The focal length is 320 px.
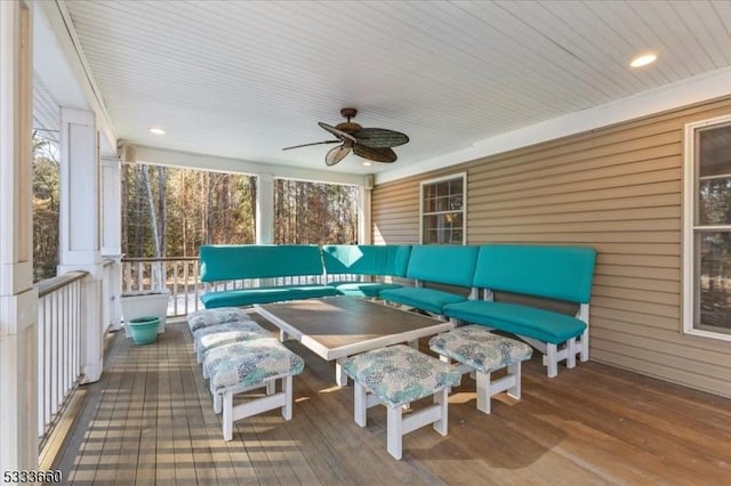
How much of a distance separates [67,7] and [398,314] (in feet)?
10.7

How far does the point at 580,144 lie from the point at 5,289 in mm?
4592

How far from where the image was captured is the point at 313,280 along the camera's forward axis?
6.34m

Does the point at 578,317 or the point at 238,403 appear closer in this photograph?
the point at 238,403

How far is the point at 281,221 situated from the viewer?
9.63 meters

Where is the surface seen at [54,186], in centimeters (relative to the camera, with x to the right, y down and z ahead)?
(-338, -61, 348)

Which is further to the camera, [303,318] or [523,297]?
[523,297]

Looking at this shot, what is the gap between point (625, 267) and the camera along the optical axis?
316 cm

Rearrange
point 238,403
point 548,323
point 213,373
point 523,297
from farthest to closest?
1. point 523,297
2. point 548,323
3. point 238,403
4. point 213,373

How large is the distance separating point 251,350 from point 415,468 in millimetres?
1246

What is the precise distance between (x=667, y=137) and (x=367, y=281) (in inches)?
188

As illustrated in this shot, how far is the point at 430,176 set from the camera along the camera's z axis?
5609 millimetres

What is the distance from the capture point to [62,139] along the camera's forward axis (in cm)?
271

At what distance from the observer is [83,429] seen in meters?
2.09

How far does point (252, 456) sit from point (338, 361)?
3.35ft

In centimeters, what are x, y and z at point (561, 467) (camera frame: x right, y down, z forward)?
(108, 124, 177)

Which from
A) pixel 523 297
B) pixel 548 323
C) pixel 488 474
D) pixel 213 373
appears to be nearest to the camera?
pixel 488 474

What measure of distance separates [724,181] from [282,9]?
363 cm

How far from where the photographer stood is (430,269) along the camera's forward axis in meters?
4.93

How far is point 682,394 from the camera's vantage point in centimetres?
264

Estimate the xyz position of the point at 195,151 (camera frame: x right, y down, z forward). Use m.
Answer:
(-2.65, -1.44, 5.01)

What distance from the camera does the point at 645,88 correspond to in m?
2.93
